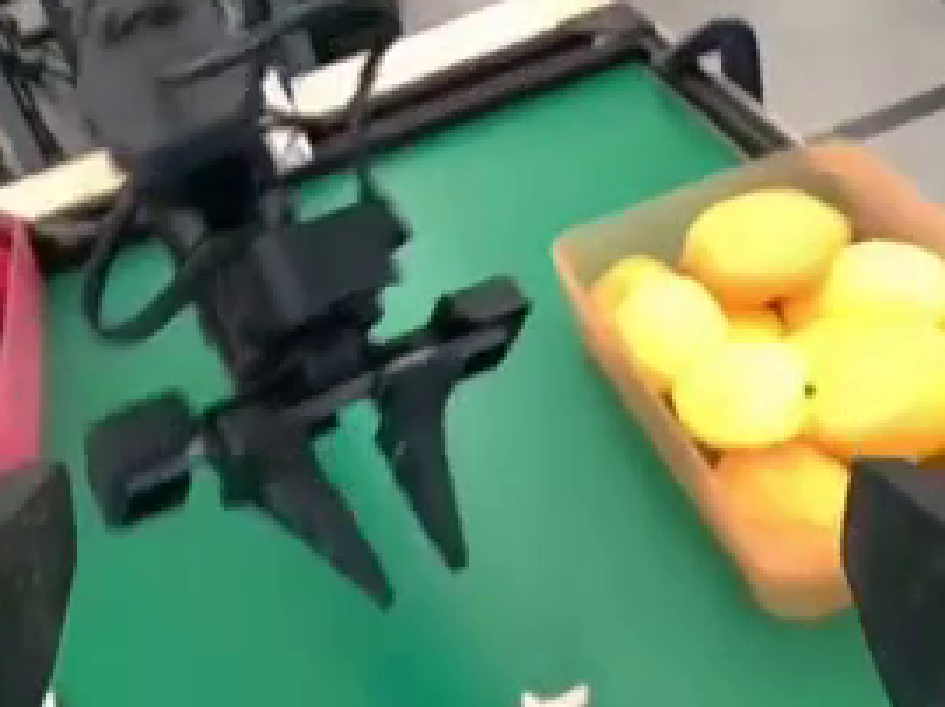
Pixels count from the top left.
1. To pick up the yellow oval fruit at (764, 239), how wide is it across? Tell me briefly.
76 mm wide.
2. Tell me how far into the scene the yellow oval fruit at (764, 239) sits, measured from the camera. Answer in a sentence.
I'd estimate 575 mm.
